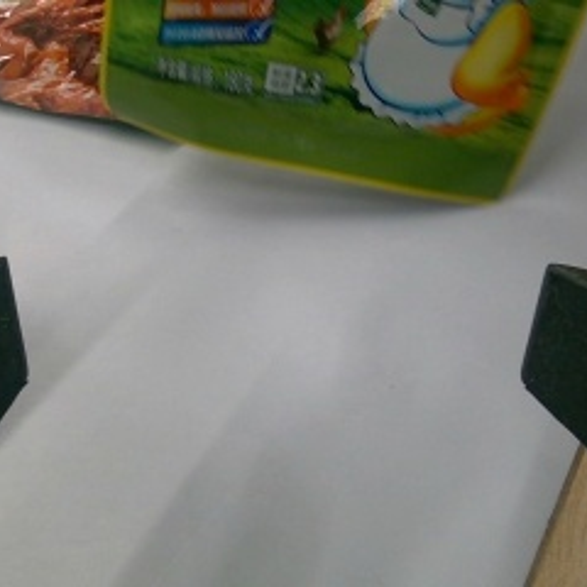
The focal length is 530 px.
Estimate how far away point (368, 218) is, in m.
0.20
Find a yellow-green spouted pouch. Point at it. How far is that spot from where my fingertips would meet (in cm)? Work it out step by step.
Where the fingertips would meet: pixel (284, 303), depth ≈ 11.2 cm
Yellow-green spouted pouch: pixel (355, 101), depth ≈ 18.3 cm
Forward = object depth - fingertip depth = 18.3 - 11.2 = 7.1 cm
Right of the fingertips ≈ 3.1 cm
Down from the fingertips ≈ -6.8 cm
Distance = sqrt(forward^2 + right^2 + down^2) = sqrt(7.1^2 + 3.1^2 + (-6.8)^2) = 10.3 cm
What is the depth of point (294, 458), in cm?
14.9
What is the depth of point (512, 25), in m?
0.17
